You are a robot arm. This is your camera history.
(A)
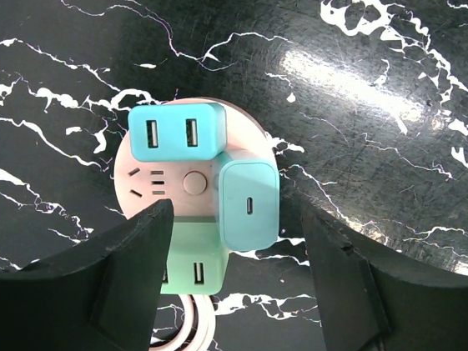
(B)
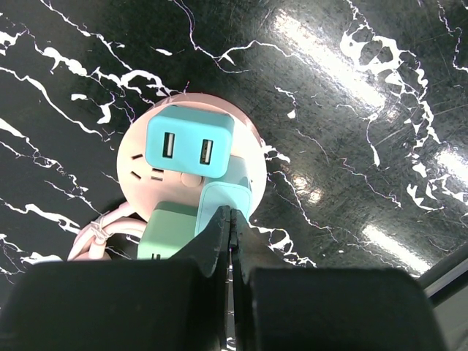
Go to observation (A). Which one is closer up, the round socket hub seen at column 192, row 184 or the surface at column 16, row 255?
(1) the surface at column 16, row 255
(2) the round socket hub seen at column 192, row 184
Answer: (2)
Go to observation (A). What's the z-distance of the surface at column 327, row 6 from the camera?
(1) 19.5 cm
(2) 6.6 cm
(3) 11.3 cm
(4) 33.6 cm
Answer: (1)
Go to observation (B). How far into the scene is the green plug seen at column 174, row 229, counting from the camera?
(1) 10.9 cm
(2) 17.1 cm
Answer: (2)
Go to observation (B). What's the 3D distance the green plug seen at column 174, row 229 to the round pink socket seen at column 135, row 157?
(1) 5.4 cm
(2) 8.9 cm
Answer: (1)
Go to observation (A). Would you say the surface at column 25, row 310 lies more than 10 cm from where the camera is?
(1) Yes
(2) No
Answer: (2)
